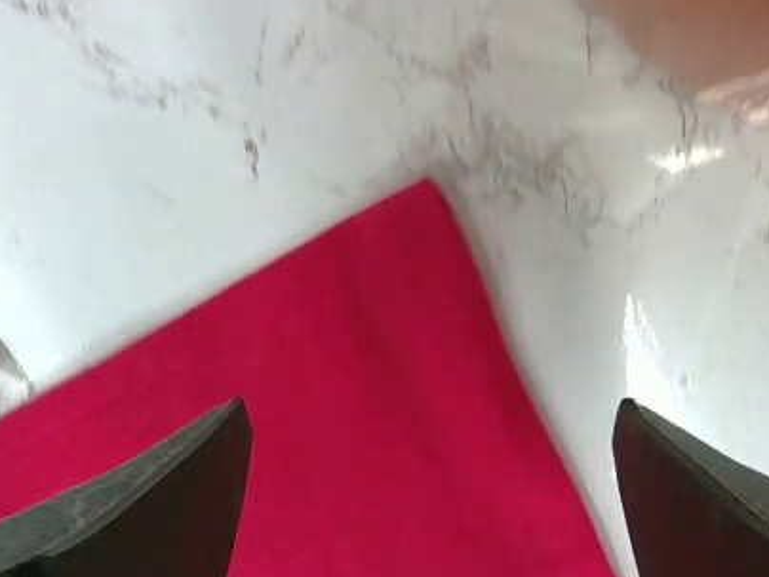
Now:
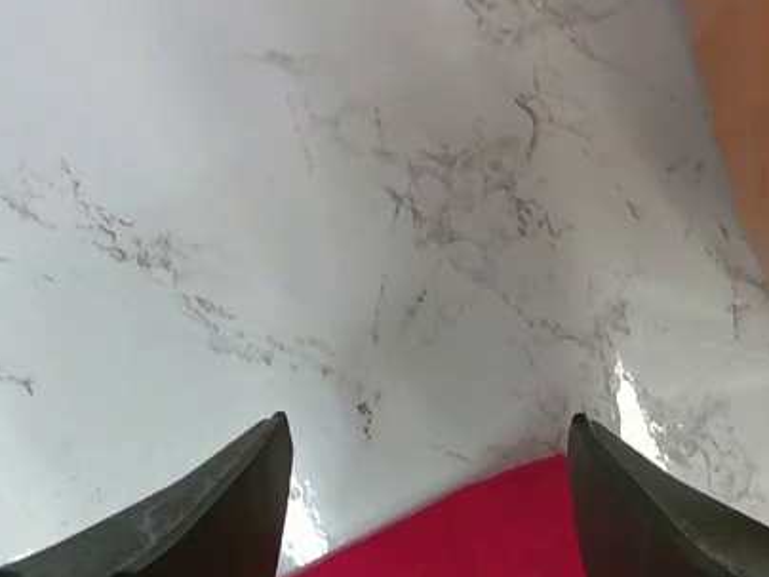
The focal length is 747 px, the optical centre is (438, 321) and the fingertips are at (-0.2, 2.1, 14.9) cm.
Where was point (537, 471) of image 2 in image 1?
[412, 203]
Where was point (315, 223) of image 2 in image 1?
out of view
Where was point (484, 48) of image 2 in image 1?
out of view
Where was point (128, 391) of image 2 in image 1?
[36, 136]
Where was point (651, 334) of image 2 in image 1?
[511, 68]
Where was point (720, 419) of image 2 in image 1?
[575, 149]
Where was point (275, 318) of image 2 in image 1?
[166, 63]
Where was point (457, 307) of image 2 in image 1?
[333, 47]
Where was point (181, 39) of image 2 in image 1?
out of view
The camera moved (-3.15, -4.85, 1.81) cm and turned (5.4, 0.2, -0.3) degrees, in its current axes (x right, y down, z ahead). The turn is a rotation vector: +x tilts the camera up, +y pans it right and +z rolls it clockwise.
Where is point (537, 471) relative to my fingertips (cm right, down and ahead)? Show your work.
Match in image 1: (412, 203)
Lens distortion: small
Corrected for the turn = (412, 203) rotated by (-5.4, -0.2, 0.3) degrees = (410, 274)
Parallax in y = 274 − 471 = -197 px
Pixels from centre = 274 − 321 = -47 px
Depth = (focal length × move down − pixels from centre × move ahead) ÷ parallax = (747 × (-4.85) − (-47) × 1.81) ÷ (-197) = (-3622.95 − (-85.07)) ÷ (-197) = -3537.88 ÷ (-197) = 18.0 cm
Right of the camera = (x − centre x) × depth ÷ focal length = (537 − 438) × 18.0 ÷ 747 = 2.4 cm
Down from the camera = (y − centre y) × depth ÷ focal length = (471 − 321) × 18.0 ÷ 747 = 3.6 cm
Offset = (right, down, depth) − fingertips = (2.4, 3.6, 18.0) − (-0.2, 2.1, 14.9) = (2.6, 1.5, 3.1) cm
Between the fingers? no
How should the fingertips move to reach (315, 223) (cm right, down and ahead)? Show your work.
Match in image 1: out of view, so can't triangulate
Estimated depth ≈ 17.6 cm
Right of the camera = (x − centre x) × depth ÷ focal length = (315 − 438) × 17.6 ÷ 747 = -2.9 cm
Down from the camera = (y − centre y) × depth ÷ focal length = (223 − 321) × 17.6 ÷ 747 = -2.3 cm
Offset = (right, down, depth) − fingertips = (-2.9, -2.3, 17.6) − (-0.2, 2.1, 14.9) = (-2.7, -4.4, 2.7) cm
Between the fingers? no
